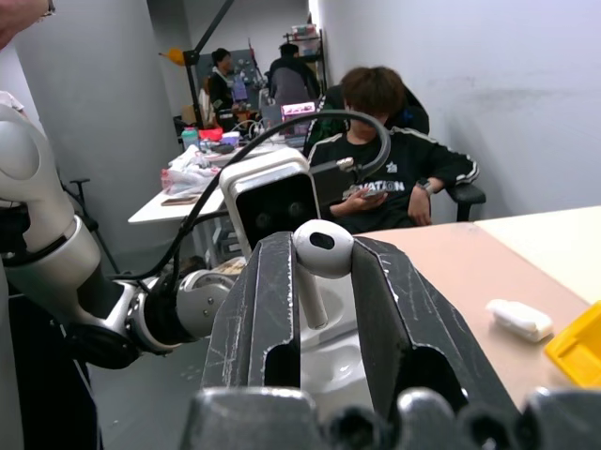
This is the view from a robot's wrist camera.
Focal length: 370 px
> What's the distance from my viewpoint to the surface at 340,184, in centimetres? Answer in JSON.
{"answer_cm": 20.4}
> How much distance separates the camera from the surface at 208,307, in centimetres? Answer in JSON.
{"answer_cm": 26.9}
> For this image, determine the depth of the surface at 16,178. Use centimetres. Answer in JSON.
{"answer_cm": 22.3}
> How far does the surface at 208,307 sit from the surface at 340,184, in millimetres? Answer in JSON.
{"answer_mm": 137}
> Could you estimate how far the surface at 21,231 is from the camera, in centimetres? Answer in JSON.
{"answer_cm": 23.6}
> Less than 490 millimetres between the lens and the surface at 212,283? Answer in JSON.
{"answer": true}
